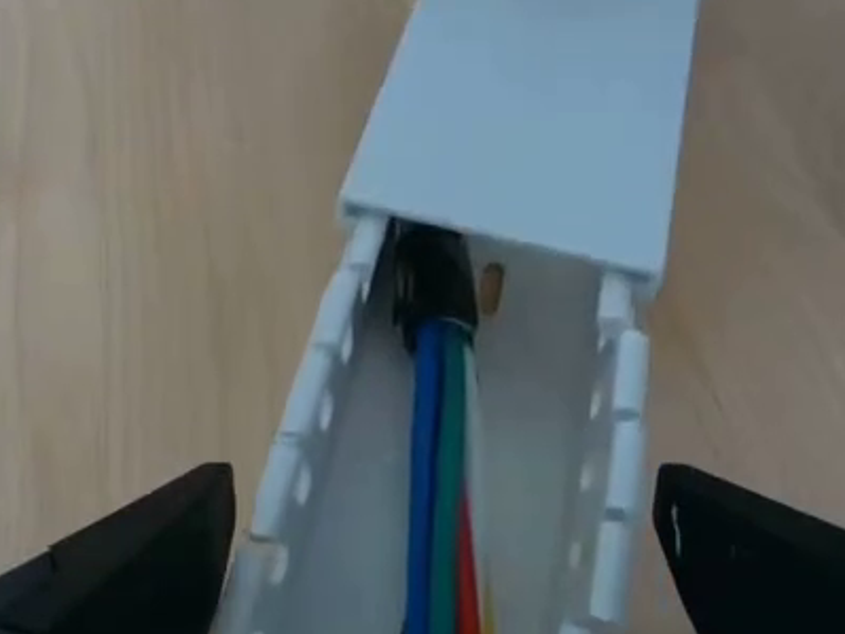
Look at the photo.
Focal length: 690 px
The way the white cover at (543,113) must go, vertically in the frame, to land at the white slotted rail at (314,410) is down.
direction to move the white cover at (543,113) to reach the white slotted rail at (314,410), left or right: left
